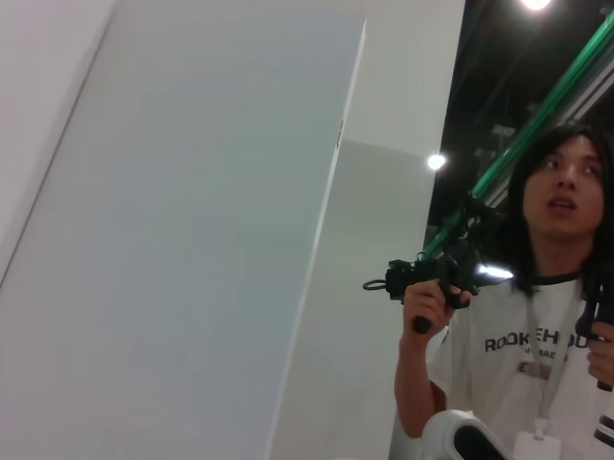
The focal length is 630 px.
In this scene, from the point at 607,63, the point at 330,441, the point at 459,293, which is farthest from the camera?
the point at 607,63

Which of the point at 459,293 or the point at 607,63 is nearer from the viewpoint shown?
the point at 459,293

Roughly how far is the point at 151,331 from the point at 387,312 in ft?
3.738

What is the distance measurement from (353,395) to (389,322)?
0.777ft

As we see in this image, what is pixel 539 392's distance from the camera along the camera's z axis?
110.0 centimetres

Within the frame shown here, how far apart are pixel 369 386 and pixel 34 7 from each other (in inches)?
52.29

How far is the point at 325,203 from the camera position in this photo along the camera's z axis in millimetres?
891

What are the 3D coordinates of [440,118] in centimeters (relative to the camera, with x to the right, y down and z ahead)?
(44.6, -37.4, 213.5)

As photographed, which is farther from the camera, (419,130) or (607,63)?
(607,63)

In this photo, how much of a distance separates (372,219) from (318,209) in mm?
1104

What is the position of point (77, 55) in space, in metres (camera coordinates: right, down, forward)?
(-0.316, -0.240, 0.872)

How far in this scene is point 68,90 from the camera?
86.8 cm

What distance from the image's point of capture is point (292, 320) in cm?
82.8

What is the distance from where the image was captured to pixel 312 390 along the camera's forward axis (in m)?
1.742

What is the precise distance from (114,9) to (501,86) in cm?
403.3

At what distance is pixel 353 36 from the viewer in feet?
3.221

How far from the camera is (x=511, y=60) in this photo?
4326 millimetres

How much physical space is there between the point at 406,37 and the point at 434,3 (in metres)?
0.194

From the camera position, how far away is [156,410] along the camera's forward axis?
77.8cm

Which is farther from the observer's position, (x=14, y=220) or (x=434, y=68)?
(x=434, y=68)

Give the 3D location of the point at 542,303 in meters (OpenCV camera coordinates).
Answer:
(0.425, 0.132, 1.153)

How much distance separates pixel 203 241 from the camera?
2.776 feet

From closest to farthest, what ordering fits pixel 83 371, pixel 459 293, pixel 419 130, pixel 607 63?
pixel 83 371 < pixel 459 293 < pixel 419 130 < pixel 607 63
